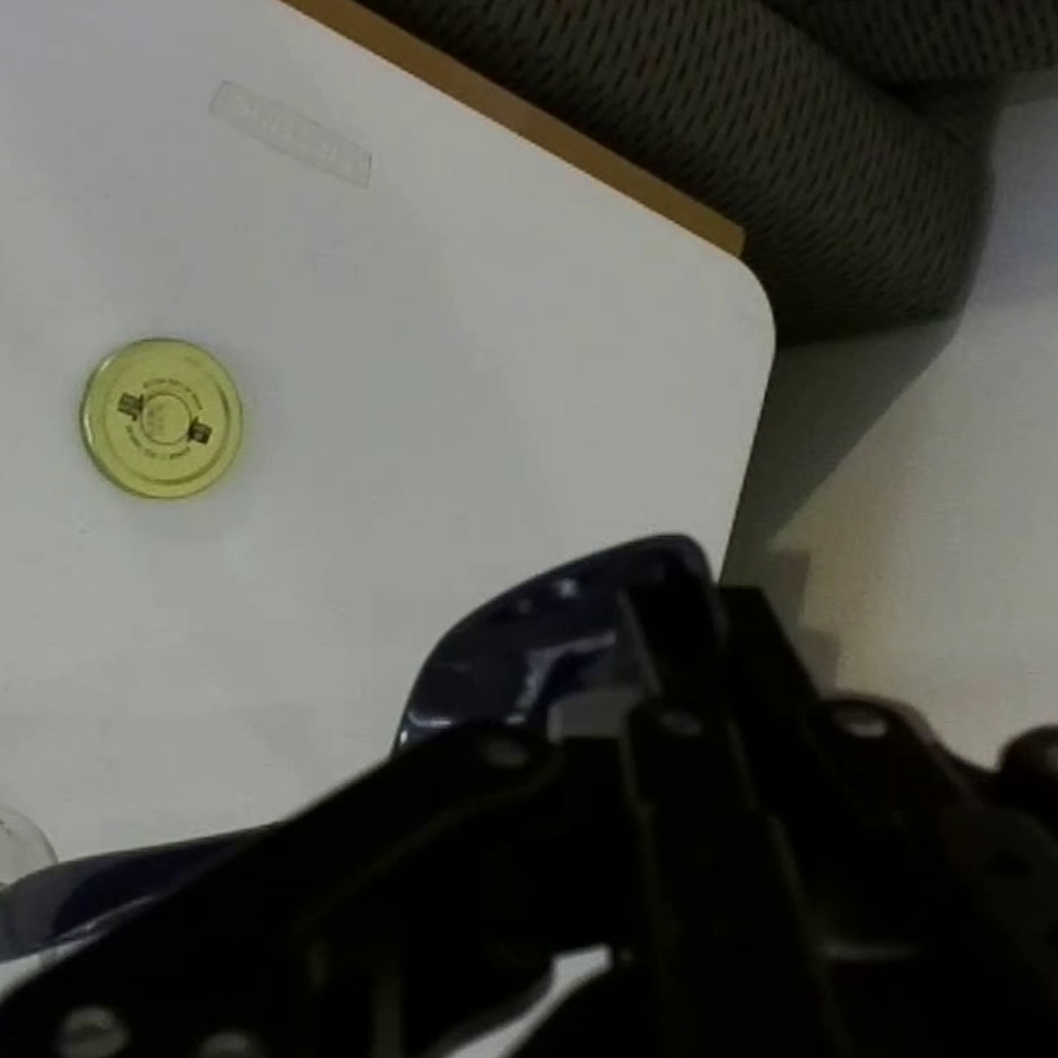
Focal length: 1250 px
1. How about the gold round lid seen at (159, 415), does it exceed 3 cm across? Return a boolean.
True
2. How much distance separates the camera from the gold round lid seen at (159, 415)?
Approximately 51.4 cm
